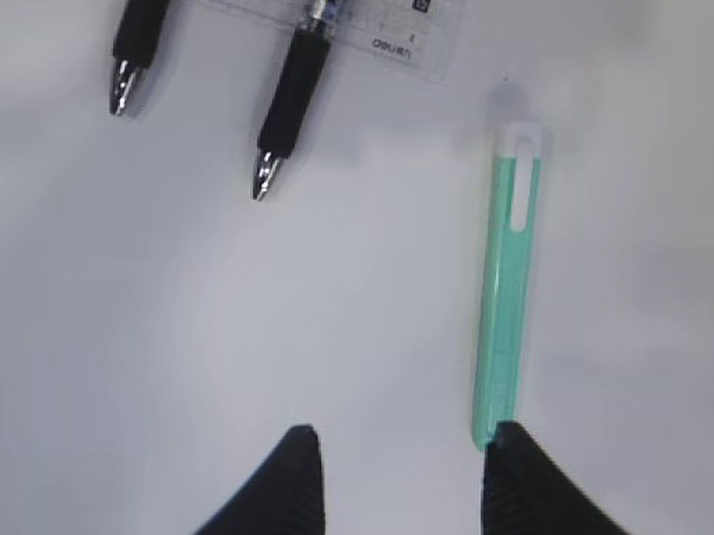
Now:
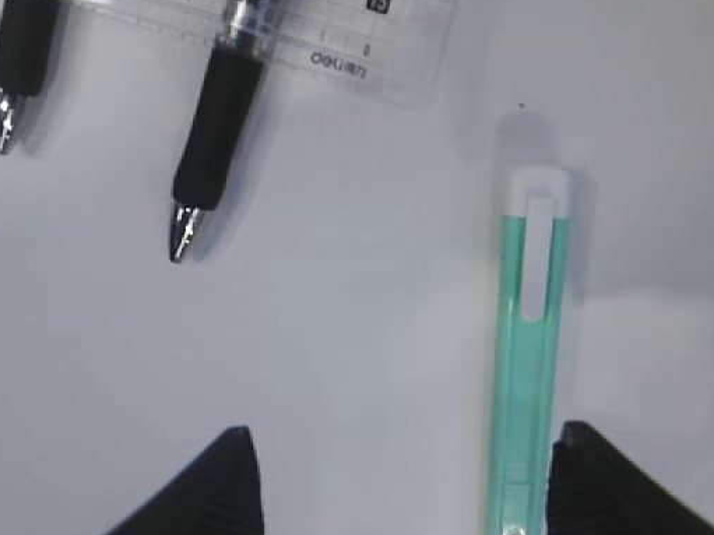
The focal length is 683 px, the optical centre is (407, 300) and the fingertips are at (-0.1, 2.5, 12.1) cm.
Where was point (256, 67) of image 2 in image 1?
[325, 47]
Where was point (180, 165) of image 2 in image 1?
[266, 121]
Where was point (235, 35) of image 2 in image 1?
[315, 24]
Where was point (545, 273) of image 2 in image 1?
[527, 197]
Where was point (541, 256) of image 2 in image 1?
[525, 185]
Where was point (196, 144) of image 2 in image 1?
[278, 105]
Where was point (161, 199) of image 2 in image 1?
[244, 150]
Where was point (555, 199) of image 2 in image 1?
[535, 144]
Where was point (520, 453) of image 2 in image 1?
[504, 331]
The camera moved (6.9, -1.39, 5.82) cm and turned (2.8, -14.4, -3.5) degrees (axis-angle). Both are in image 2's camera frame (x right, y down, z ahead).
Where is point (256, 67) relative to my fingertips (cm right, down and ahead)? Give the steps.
In image 1: (325, 47)
Lens distortion: small
With the camera's turn undone = (325, 47) rotated by (-2.8, 14.4, 3.5) degrees = (512, 84)
Shift in x = 512 - 256 = 256 px
Pixels from centre = 512 - 407 = 105 px
Depth = (focal length * move right - pixels from centre * move ahead) / shift = (683 * 6.9 - 105 * 5.82) / 256 = (4712.7 - 611.1) / 256 = 4101.6 / 256 = 16.0 cm
Right of the camera = (x - centre x) * depth / focal length = (256 - 407) * 16.0 / 683 = -3.5 cm
Down from the camera = (y - centre y) * depth / focal length = (67 - 300) * 16.0 / 683 = -5.5 cm
From the fingertips = (right, down, depth) - fingertips = (-3.5, -5.5, 16.0) - (-0.1, 2.5, 12.1) = (-3.4, -8.0, 3.9) cm
Would closing now pinch that exact spot? no
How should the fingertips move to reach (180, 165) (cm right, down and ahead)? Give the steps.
In image 1: (266, 121)
Lens distortion: small
With the camera's turn undone = (266, 121) rotated by (-2.8, 14.4, 3.5) degrees = (450, 156)
Shift in x = 450 - 180 = 270 px
Pixels from centre = 450 - 407 = 43 px
Depth = (focal length * move right - pixels from centre * move ahead) / shift = (683 * 6.9 - 43 * 5.82) / 270 = (4712.7 - 250.26) / 270 = 4462.44 / 270 = 16.5 cm
Right of the camera = (x - centre x) * depth / focal length = (180 - 407) * 16.5 / 683 = -5.5 cm
Down from the camera = (y - centre y) * depth / focal length = (165 - 300) * 16.5 / 683 = -3.3 cm
From the fingertips = (right, down, depth) - fingertips = (-5.5, -3.3, 16.5) - (-0.1, 2.5, 12.1) = (-5.4, -5.8, 4.4) cm
Would closing now pinch that exact spot? no
